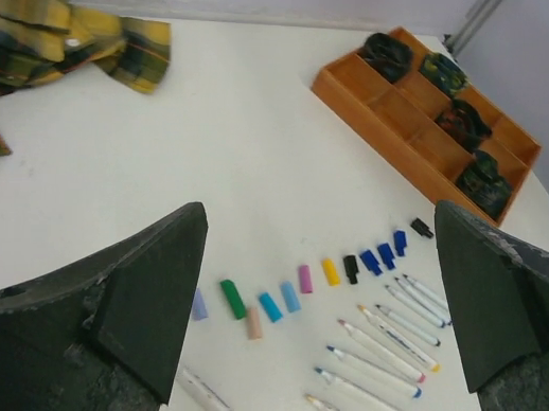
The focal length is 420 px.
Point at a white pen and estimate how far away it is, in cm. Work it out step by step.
Pixel: (365, 339)
Opposite edges: (341, 325), (423, 380)
Apparent size = √((423 - 341)² + (380 - 325)²) = 99 px
Physical size ≈ 10.6 cm
Depth = focal length × physical size / apparent size = 420 × 10.6 / 99 = 45.0 cm
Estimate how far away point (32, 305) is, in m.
0.063
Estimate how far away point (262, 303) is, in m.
0.429
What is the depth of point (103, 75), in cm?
51.8
